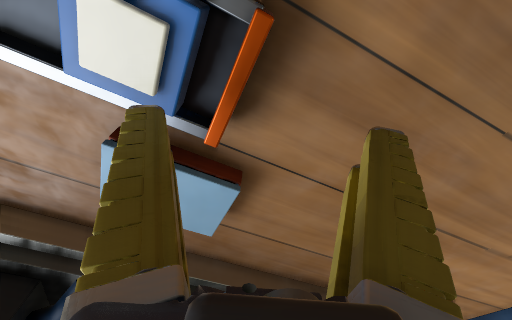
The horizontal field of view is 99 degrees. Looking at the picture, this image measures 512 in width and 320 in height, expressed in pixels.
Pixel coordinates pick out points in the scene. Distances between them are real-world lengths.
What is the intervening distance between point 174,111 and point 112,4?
72mm

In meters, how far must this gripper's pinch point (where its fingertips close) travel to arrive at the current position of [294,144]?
0.10

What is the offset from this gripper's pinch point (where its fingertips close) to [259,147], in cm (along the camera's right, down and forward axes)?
(-0.2, -0.3, 9.4)

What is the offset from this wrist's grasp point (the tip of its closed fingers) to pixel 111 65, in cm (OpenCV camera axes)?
(-10.1, -5.2, -0.1)

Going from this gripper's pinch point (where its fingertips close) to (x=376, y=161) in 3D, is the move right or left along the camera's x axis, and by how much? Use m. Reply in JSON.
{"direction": "right", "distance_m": 0.052}

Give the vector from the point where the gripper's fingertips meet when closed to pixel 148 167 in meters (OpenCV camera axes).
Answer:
(-0.048, 0.013, -0.060)

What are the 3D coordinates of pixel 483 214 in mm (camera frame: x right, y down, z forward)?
(307, 73, 296)

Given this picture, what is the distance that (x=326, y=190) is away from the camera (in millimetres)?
278

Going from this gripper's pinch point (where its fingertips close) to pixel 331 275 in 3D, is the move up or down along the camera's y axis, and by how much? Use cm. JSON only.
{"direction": "down", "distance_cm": 6.3}

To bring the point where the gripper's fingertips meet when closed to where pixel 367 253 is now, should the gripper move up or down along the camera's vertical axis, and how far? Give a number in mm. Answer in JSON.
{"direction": "down", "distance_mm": 39}

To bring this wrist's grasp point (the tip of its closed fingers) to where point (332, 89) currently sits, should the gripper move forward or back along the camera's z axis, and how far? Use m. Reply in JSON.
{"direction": "forward", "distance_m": 0.051}

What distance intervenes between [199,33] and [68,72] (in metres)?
0.10

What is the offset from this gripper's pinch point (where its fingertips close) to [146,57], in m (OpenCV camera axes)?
(-0.076, -0.056, -0.005)

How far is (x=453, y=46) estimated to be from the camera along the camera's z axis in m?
0.17

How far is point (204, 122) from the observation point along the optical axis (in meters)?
0.20

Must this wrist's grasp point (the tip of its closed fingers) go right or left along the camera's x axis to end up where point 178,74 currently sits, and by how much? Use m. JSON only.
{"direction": "left", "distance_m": 0.060}

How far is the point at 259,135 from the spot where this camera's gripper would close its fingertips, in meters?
0.09

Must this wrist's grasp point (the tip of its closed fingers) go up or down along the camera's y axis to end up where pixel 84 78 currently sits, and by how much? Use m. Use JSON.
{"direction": "up", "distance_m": 0.048}

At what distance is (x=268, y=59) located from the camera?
0.602 feet

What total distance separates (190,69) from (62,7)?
0.258 ft
